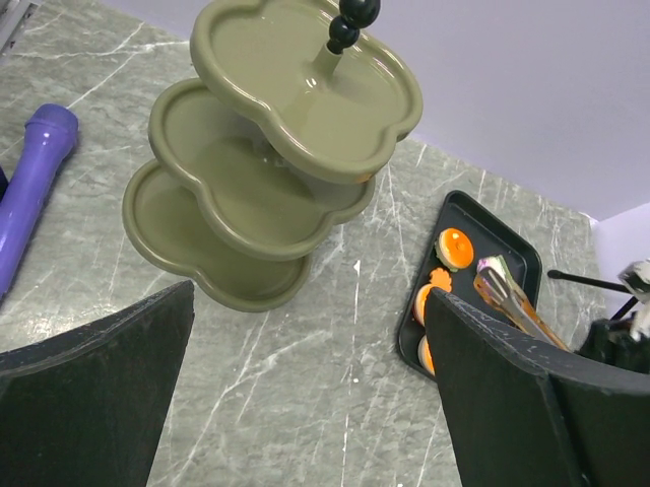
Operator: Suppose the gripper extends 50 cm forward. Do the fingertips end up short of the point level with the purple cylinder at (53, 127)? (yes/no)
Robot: No.
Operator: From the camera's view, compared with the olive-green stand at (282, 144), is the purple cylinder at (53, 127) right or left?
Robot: Left.
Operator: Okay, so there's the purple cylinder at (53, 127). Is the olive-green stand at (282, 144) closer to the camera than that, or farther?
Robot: Closer.
